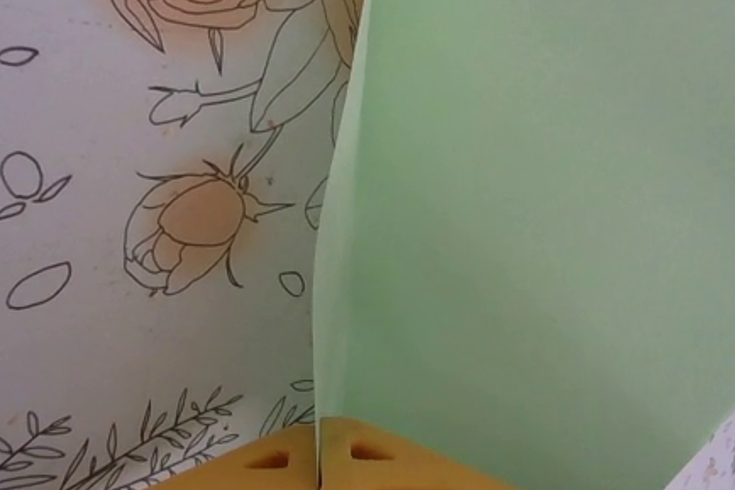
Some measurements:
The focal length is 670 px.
**Question:** Shift the hand to face the paper seen at (586, 214): how much over and up or down? Tell me briefly.
**Answer:** The offset is 4.2 centimeters to the right and 2.6 centimeters up.

**Question:** What's the distance from my viewpoint to the paper seen at (586, 214)? Tell me briefly.
**Answer:** Around 10.4 centimeters.

